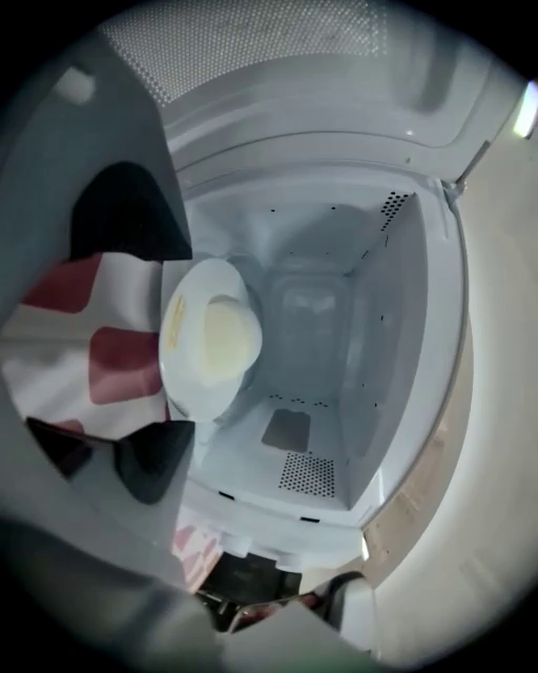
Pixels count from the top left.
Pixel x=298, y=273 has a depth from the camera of 0.332m.
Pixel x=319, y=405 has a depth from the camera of 0.333m.
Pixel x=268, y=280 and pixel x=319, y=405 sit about 0.297m from each other.
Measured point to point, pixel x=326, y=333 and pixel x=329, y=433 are 0.203m apart.
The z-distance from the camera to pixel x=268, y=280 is 0.323m.
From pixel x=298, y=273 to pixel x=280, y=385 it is 0.266m.
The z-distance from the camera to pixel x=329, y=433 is 0.241m.
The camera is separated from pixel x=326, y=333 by 0.342m.
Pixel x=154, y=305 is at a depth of 0.144m.
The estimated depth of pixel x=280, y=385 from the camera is 0.382m.
